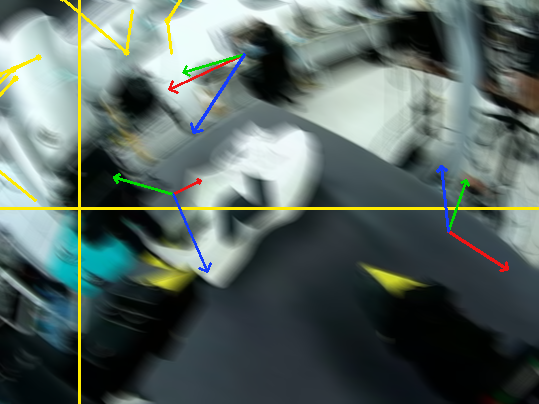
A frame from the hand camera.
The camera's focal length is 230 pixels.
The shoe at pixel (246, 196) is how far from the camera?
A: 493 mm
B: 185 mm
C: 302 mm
C
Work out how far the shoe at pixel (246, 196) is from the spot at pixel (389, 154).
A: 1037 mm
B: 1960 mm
A
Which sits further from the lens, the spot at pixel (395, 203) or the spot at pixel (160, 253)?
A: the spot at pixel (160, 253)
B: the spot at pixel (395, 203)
B
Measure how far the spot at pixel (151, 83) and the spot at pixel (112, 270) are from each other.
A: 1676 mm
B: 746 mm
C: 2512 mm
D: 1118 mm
C
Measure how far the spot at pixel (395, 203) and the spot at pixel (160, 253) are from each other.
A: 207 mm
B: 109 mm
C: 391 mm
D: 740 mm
C
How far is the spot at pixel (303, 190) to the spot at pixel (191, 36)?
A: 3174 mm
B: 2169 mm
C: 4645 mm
A
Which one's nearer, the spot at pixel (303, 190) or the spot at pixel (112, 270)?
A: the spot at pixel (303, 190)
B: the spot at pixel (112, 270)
A
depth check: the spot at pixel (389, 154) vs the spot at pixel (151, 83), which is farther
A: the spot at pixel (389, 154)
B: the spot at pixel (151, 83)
B
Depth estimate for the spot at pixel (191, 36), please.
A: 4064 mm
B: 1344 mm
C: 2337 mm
C
